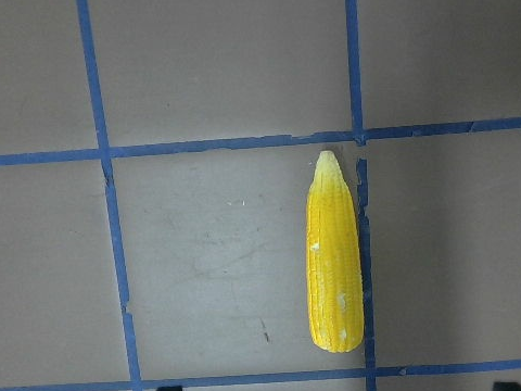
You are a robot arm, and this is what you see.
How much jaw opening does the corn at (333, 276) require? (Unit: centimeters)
Looks like 4.5 cm.
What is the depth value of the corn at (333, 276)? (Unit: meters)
Roughly 0.440 m from the viewpoint.
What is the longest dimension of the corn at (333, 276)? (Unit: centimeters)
About 18.0 cm, I think.
